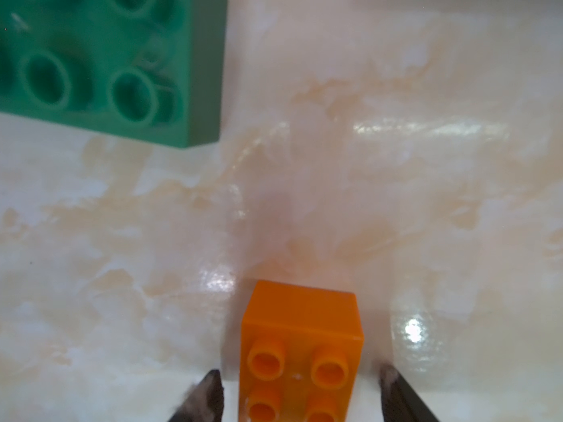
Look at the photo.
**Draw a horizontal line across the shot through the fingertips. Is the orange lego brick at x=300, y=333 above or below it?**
In the shot, the orange lego brick at x=300, y=333 is above the fingertips.

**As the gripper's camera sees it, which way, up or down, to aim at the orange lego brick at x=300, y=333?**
Up from the camera's view.

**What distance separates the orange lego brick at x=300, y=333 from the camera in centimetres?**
About 6.6 centimeters from the camera.

